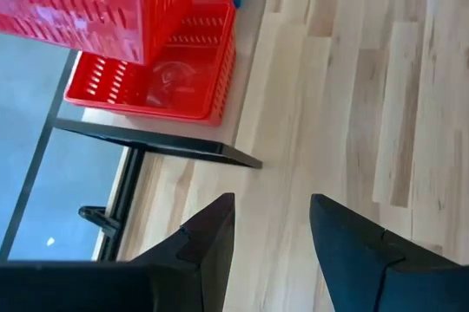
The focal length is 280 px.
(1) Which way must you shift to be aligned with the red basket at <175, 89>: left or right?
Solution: I'd say left.
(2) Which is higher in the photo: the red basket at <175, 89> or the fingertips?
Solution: In the photo, the red basket at <175, 89> appears higher than the fingertips.
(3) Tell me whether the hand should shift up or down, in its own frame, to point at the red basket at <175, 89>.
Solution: Move the gripper up.
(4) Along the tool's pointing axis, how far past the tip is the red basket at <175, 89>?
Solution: 8.8 in.
